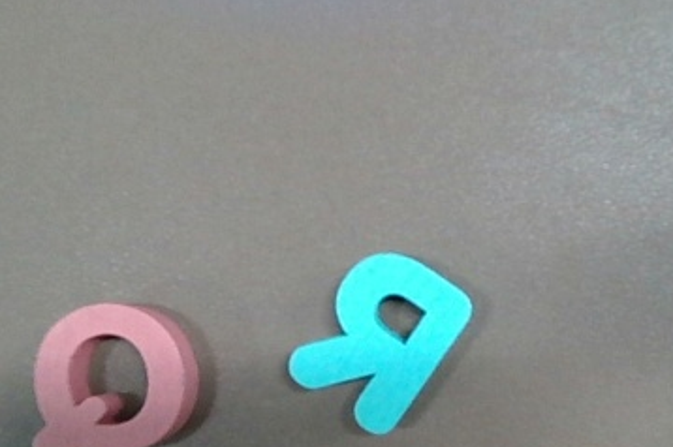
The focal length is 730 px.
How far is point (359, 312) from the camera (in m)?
0.15
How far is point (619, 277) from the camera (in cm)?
15.0
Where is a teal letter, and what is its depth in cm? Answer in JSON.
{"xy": [382, 340], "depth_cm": 14.6}
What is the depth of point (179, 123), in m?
0.15
